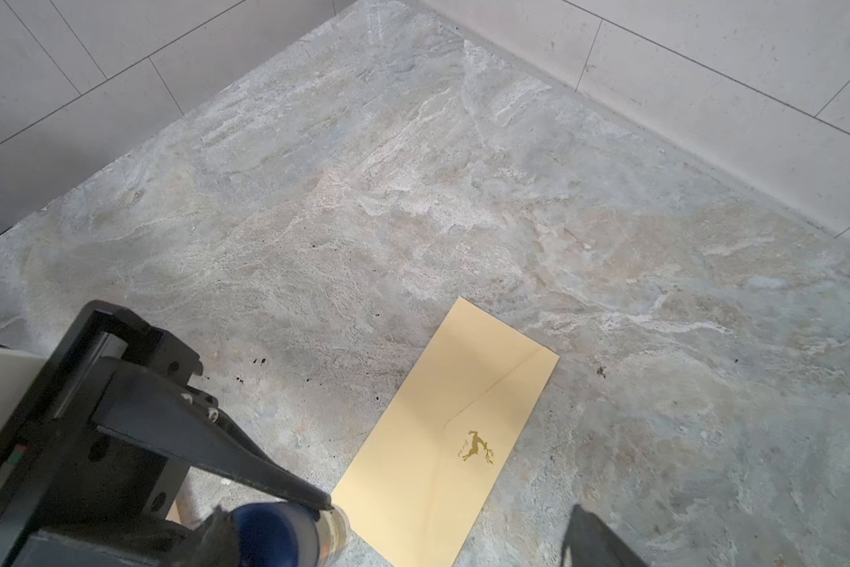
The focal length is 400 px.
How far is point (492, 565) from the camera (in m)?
0.31
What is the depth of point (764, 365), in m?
0.36
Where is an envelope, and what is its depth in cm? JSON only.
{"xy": [443, 450], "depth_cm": 34.7}
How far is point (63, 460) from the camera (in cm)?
12.3
